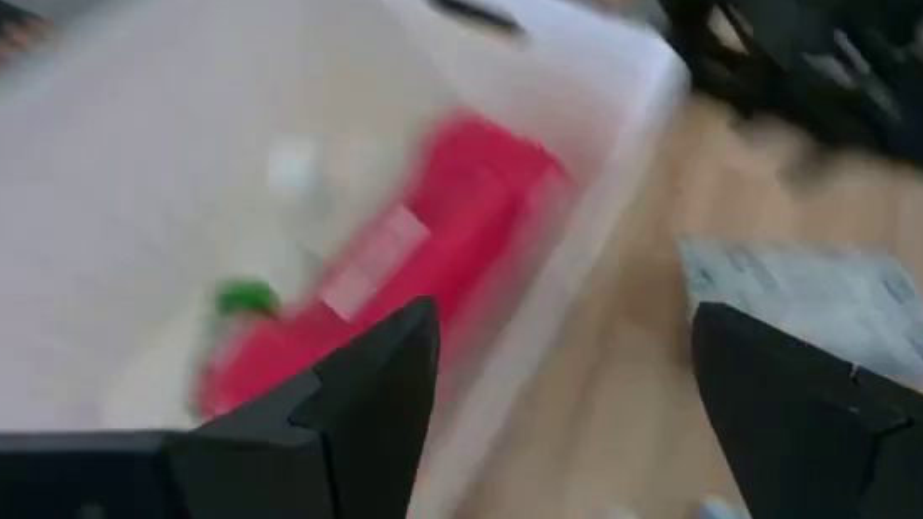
Q1. What forward advance puts the fingertips level with the small white bottle seen at x=290, y=170 (millimeters)? No need to be exact.
A1. I'd say 333 mm.

Q2. Horizontal alignment with the small white bottle seen at x=290, y=170 requires moving which way, left or right?
A2. Left!

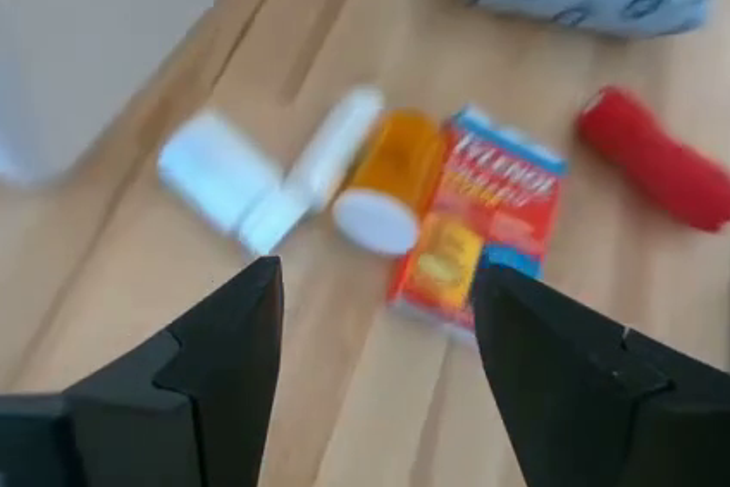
Q3. What forward advance puts the fingertips level with the white bottle seen at x=210, y=171 (millimeters)? No need to be exact.
A3. I'd say 170 mm.

Q4. Horizontal alignment with the white bottle seen at x=210, y=171 requires moving which way, left or right?
A4. Left!

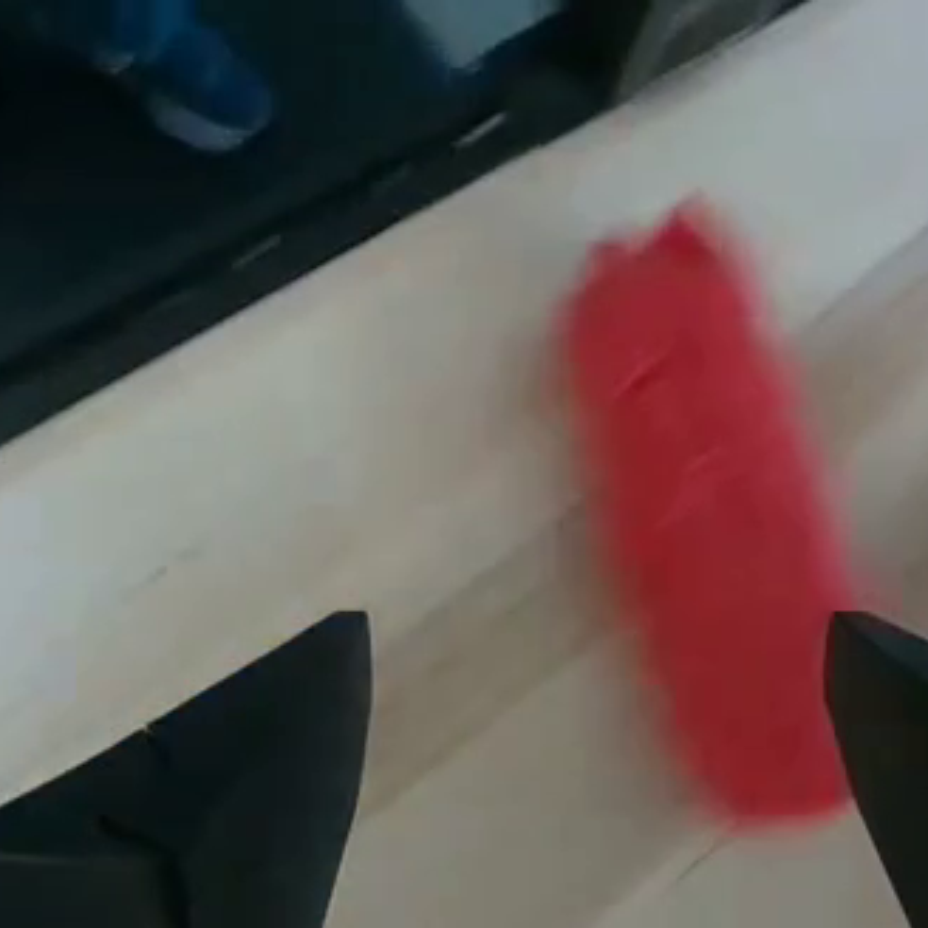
Q5. What forward advance puts the fingertips level with the tube seen at x=705, y=553 (millimeters)? No need to be exact.
A5. I'd say 59 mm.

Q6. Horizontal alignment with the tube seen at x=705, y=553 requires moving which way, left or right?
A6. Right!

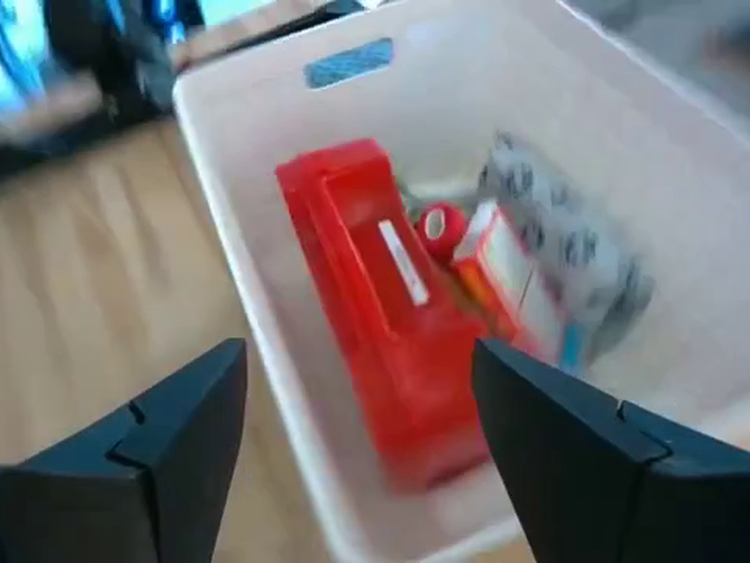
Q7. What forward advance puts the fingertips level with the orange-red box seen at x=499, y=268 (millimeters)? No need to be exact.
A7. I'd say 239 mm.

Q8. Horizontal alignment with the orange-red box seen at x=499, y=268 requires moving which way, left or right?
A8. Right!

